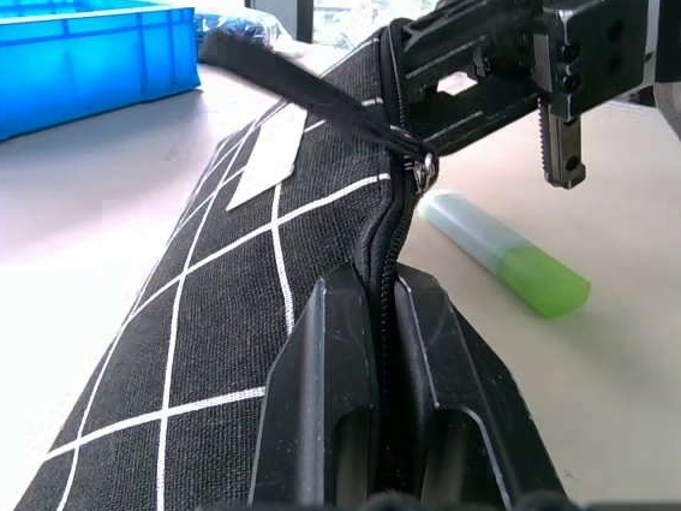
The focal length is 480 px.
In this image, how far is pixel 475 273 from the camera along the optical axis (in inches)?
9.54

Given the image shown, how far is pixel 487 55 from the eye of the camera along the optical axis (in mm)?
152

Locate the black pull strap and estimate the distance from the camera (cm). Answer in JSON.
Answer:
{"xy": [291, 81], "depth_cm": 9.9}

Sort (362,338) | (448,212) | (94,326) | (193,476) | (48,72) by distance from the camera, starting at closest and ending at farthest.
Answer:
(362,338)
(193,476)
(94,326)
(448,212)
(48,72)

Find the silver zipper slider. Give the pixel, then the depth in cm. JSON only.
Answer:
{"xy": [424, 167], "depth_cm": 12.2}

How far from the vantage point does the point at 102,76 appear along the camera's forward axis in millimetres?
426

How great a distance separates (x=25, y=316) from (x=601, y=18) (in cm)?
23.2

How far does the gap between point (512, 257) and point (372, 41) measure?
12.7 cm

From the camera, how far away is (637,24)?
0.14 metres

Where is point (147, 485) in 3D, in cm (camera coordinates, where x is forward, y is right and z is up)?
(9.7, -4.0, -4.8)

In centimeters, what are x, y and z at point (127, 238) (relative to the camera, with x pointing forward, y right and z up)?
(24.9, -11.3, 0.9)

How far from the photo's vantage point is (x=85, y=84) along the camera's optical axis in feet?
1.36

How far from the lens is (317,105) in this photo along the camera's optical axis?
10.7 centimetres

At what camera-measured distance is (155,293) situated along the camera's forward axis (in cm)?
15.0

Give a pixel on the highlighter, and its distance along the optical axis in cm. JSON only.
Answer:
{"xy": [508, 260], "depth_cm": 23.0}

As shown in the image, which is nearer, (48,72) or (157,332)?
(157,332)

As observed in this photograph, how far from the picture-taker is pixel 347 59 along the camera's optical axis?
0.517ft

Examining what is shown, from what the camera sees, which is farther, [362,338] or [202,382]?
[202,382]

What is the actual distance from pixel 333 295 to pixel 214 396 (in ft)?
0.14

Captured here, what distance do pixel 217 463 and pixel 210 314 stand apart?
0.04 meters
